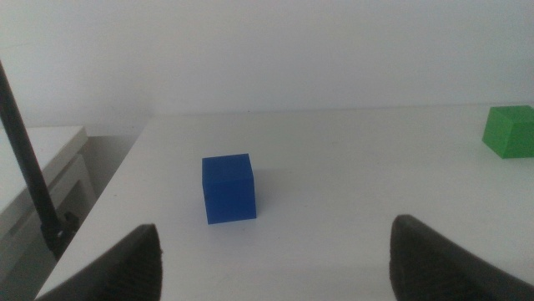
Can I get the width of the blue cube at (229, 188)? Answer: Something like 4.8cm.
Q: distance between the green cube at (510, 132) and the blue cube at (229, 188)? Answer: Somewhere around 34.6cm.
The blue cube at (229, 188) and the green cube at (510, 132): which is further from the camera? Answer: That's the green cube.
What's the span of the blue cube at (229, 188) along its longest direction? Answer: Best guess, 6.7cm.
